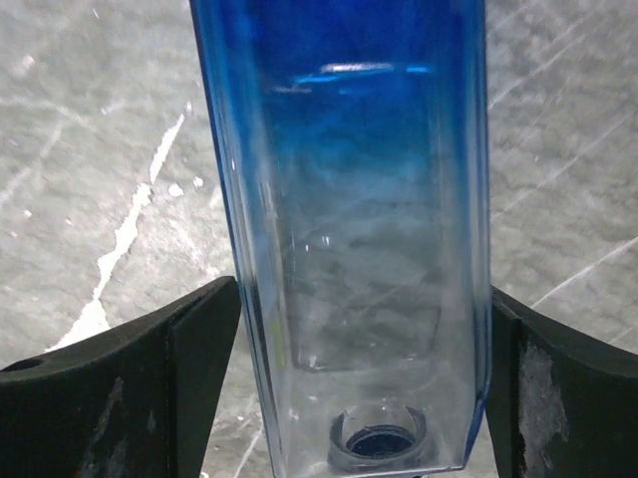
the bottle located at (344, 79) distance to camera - 0.138 m.
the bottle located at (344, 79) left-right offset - Left 0.002 m.
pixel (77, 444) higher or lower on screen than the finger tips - Lower.
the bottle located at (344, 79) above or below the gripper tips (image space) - Above.
